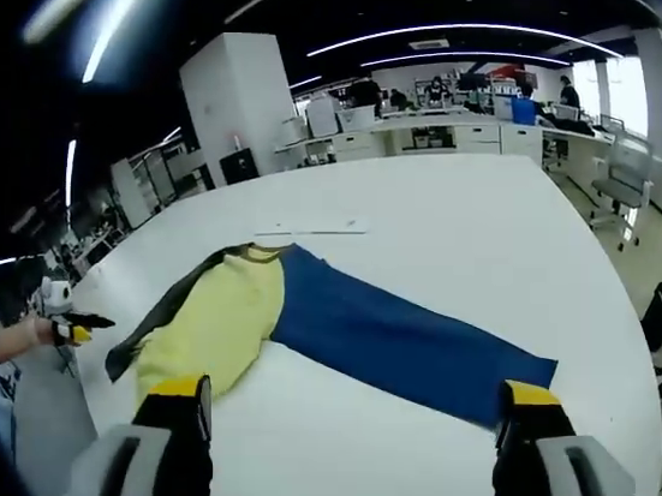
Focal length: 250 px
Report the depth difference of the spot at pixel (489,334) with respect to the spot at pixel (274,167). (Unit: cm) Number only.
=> -266.5
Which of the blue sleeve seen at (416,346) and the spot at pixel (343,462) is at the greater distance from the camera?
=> blue sleeve seen at (416,346)
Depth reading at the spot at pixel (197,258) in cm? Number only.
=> 60.1
